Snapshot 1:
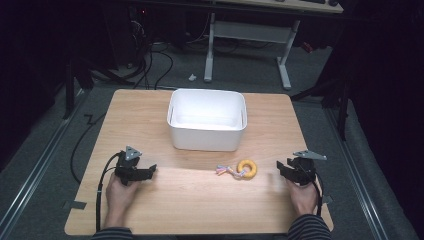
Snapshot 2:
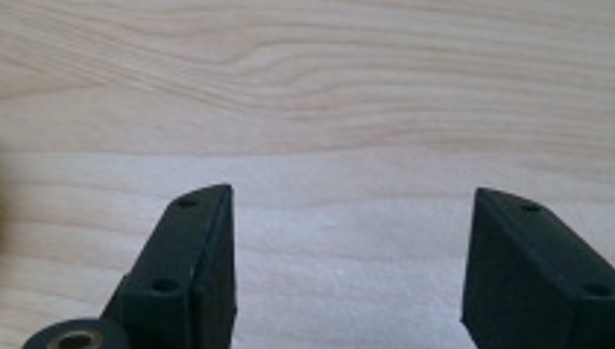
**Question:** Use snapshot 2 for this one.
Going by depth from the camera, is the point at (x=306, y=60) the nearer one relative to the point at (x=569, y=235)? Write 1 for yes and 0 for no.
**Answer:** 0

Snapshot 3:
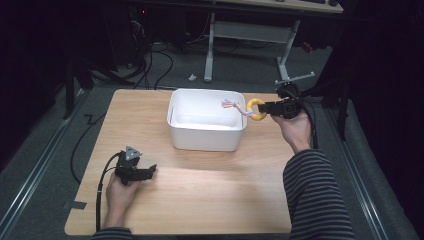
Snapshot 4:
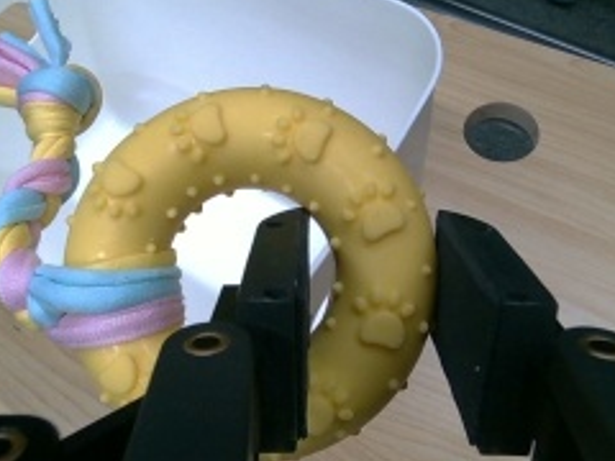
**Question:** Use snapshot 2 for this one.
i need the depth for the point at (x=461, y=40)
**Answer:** ~18.7 centimeters

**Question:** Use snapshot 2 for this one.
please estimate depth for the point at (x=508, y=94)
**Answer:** ~17.6 centimeters

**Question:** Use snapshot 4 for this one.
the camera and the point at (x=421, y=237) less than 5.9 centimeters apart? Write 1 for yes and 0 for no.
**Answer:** 0

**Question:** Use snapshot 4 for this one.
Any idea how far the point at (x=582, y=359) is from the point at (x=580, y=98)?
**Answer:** ~36.5 centimeters

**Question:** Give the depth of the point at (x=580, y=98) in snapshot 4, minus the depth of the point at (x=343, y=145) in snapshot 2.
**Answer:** 21.0 centimeters

